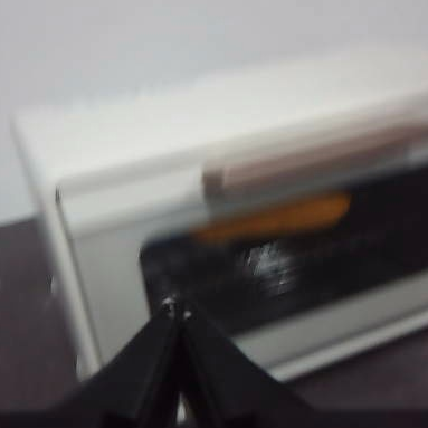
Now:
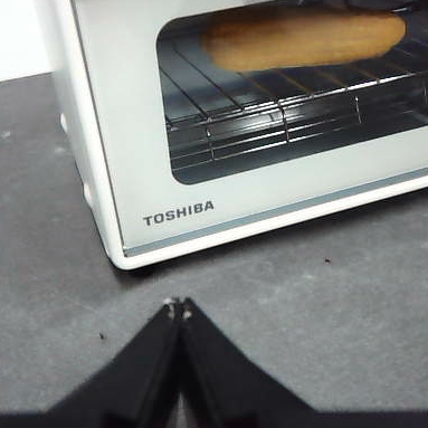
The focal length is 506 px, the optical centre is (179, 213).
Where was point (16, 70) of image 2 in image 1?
[3, 214]
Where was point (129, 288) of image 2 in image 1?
out of view
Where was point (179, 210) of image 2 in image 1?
hidden
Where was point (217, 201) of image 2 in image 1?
hidden
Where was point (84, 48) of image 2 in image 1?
[78, 272]
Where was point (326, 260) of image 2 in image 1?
hidden
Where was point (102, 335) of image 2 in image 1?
out of view
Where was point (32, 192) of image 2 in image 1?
[25, 353]
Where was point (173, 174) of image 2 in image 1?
hidden
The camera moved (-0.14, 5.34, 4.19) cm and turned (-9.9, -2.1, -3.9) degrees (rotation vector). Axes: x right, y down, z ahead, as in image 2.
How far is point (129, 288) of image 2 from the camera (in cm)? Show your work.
In image 1: out of view, so can't triangulate
Depth ~ 31.5 cm
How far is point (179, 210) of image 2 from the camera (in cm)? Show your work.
In image 1: hidden, so can't triangulate
Depth ~ 28.4 cm
